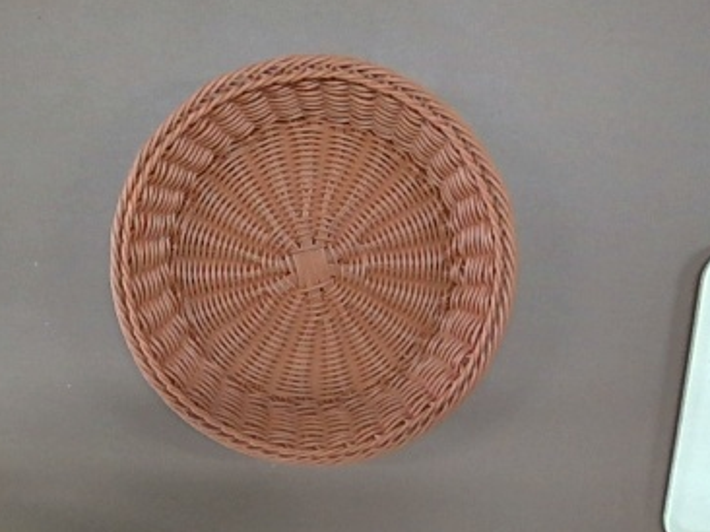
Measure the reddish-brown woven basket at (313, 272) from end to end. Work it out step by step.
Physical size ≈ 28.7 cm
Edge pixels: (313, 57), (313, 461)
Size in pixels = 461 - 57 = 404 px
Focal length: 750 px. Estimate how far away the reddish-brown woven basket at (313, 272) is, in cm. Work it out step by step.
Depth = focal length * physical size / size in pixels = 750 * 28.7 / 404 = 53.3 cm
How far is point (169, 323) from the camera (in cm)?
57.6
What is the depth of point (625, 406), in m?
0.625
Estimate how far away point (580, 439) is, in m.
0.629
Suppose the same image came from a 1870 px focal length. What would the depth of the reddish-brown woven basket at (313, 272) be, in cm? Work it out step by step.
Depth = focal length * physical size / size in pixels = 1870 * 28.7 / 404 = 132.8 cm
